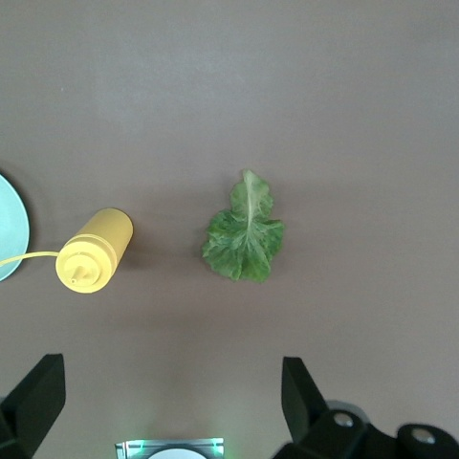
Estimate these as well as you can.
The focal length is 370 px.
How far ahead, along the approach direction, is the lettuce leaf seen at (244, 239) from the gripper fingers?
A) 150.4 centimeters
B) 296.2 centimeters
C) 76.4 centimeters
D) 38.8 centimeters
D

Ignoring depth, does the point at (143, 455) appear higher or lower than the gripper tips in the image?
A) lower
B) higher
A

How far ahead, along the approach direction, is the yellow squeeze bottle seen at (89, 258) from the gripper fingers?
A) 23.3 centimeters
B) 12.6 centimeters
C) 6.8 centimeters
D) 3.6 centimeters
A

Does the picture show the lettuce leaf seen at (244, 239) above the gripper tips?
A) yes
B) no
A

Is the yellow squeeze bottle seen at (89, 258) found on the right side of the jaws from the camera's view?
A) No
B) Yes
A

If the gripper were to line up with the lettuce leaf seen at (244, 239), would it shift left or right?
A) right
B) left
A

